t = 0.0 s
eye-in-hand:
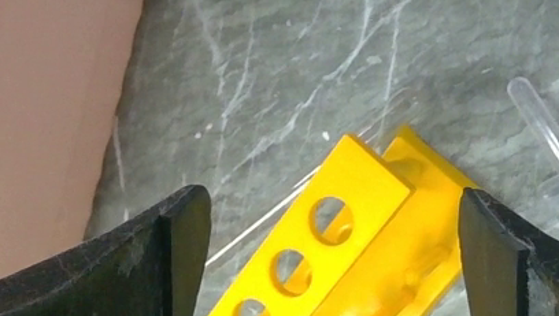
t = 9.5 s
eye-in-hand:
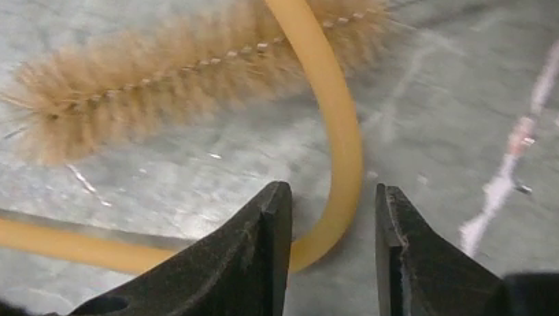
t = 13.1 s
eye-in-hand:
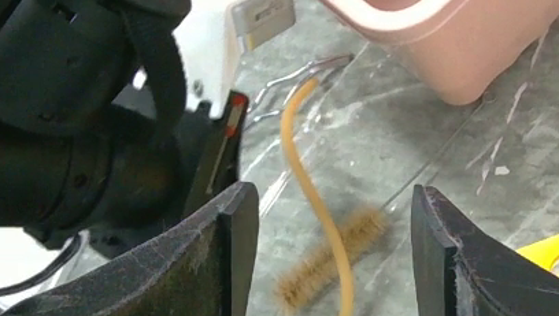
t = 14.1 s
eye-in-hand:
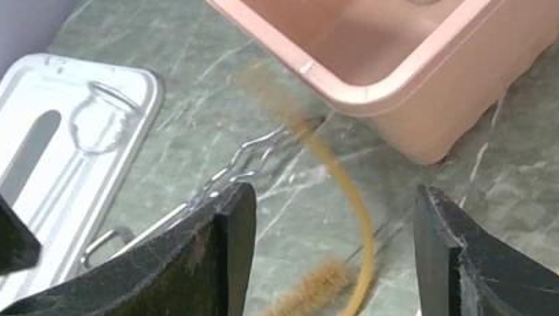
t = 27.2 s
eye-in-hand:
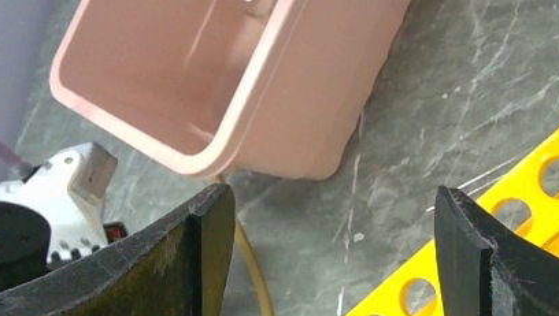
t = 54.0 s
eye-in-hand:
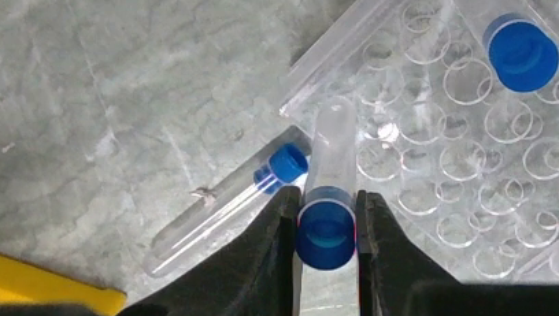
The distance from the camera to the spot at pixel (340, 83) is 8.3 inches.
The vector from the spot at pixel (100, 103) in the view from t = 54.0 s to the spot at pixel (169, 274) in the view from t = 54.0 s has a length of 3.2 inches.
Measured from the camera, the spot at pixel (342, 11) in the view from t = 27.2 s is 15.2 inches away.
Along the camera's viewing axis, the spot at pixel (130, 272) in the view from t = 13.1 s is 3.7 inches out.
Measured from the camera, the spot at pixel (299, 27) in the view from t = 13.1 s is 19.3 inches away.
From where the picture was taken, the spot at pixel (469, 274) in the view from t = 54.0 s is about 9.7 inches away.
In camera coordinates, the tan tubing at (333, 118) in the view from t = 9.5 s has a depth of 5.8 inches.
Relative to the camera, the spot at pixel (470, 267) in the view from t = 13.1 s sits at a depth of 3.4 inches.
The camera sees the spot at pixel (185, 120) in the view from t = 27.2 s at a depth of 22.1 inches.
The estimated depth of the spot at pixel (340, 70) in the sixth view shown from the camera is 8.2 inches.
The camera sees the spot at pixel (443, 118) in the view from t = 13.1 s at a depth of 15.7 inches.
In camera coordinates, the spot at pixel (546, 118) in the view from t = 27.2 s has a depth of 14.6 inches.
